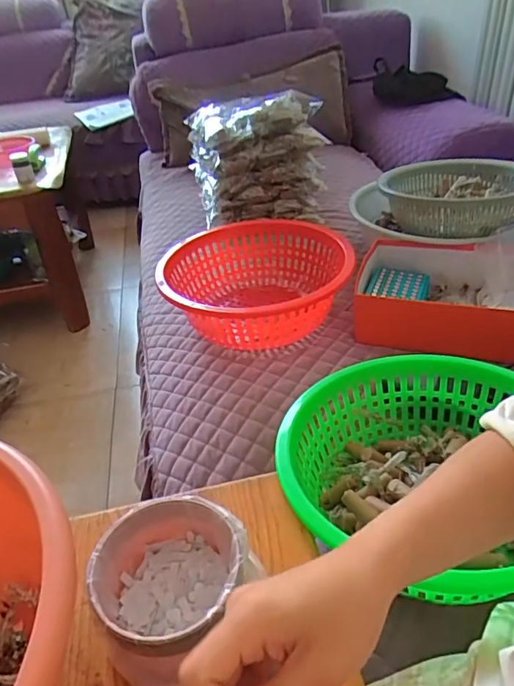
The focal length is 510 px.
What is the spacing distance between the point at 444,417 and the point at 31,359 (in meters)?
1.29

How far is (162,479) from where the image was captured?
0.71 meters

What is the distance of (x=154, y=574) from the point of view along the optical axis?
443 millimetres

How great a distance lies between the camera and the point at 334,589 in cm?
25.5

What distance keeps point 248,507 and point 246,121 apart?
827 mm

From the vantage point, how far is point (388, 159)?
1.47m

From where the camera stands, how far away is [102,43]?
2386mm

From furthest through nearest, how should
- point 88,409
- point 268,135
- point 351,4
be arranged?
1. point 351,4
2. point 88,409
3. point 268,135

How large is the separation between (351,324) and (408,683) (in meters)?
0.56

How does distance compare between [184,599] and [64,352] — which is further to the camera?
[64,352]

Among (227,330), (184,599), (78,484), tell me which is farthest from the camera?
(78,484)

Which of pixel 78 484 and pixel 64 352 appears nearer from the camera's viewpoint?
pixel 78 484

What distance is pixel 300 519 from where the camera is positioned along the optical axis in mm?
493

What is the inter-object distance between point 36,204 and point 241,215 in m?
0.66

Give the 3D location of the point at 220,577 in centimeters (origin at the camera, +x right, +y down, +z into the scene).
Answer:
(-3.1, 19.6, 42.7)

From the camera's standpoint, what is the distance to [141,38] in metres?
1.78

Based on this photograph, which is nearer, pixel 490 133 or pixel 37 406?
pixel 490 133

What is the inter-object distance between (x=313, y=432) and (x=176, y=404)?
23.9 cm

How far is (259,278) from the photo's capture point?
3.294 feet

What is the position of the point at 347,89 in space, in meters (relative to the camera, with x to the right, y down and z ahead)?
(0.302, -0.844, 1.709)

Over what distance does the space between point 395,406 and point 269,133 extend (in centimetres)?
67.4

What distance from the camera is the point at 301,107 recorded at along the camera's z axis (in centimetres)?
107.1

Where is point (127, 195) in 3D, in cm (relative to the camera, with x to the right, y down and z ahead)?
(-61.0, -69.3, 240.5)
